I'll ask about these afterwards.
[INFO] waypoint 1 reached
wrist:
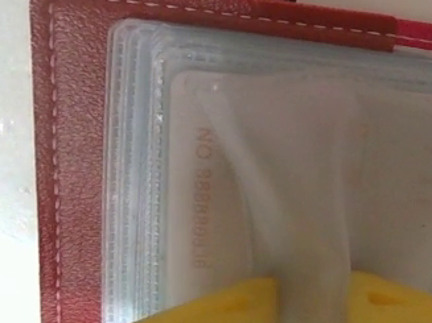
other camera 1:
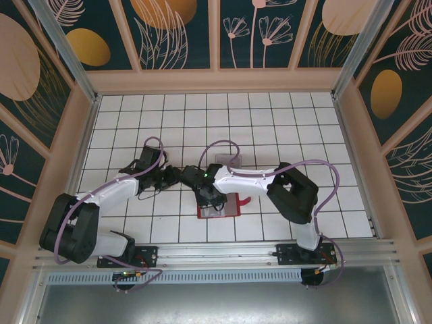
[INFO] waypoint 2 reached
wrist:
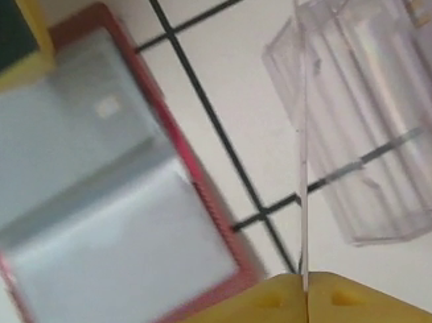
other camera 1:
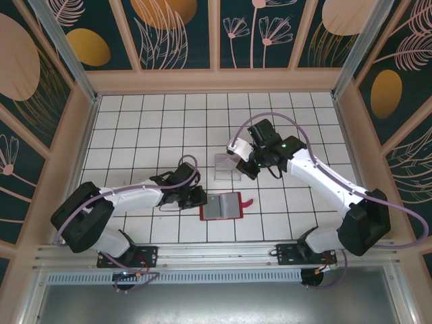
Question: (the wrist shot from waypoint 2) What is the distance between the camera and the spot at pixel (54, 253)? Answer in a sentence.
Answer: The camera is separated from the spot at pixel (54, 253) by 0.261 meters.

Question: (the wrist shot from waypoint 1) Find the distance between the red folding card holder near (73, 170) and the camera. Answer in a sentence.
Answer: The photo places the red folding card holder near (73, 170) at a depth of 0.099 meters.

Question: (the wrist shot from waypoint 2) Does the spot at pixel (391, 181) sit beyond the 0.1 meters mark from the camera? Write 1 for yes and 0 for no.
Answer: 1

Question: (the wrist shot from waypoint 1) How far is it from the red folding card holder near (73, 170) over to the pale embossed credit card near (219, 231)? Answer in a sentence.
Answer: The actual distance between the red folding card holder near (73, 170) and the pale embossed credit card near (219, 231) is close to 0.029 meters.

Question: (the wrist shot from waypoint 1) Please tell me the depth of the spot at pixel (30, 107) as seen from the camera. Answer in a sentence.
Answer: From where the picture was taken, the spot at pixel (30, 107) is about 0.100 meters away.

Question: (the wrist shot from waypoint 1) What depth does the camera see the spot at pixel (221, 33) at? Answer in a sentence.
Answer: The distance between the camera and the spot at pixel (221, 33) comes out to 0.083 meters.

